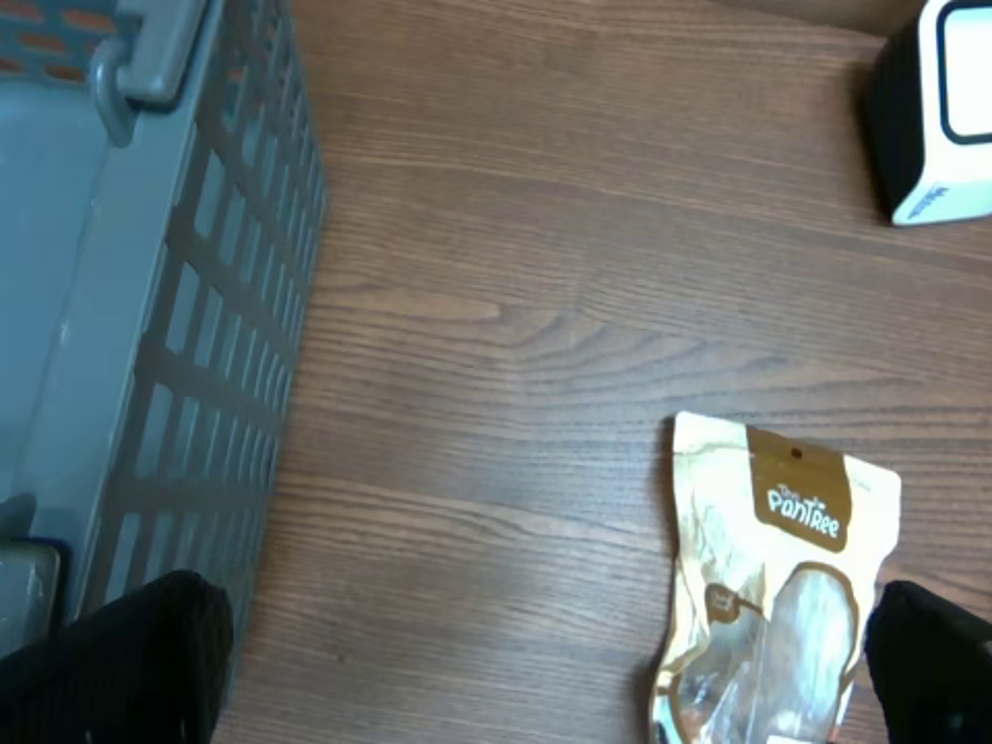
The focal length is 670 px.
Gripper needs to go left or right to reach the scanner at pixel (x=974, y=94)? Right.
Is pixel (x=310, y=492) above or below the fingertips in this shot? Above.
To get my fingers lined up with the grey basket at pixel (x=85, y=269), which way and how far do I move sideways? Left by 10 cm.
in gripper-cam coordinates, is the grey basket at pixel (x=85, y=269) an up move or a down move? Up.
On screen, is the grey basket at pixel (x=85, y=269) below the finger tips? No.
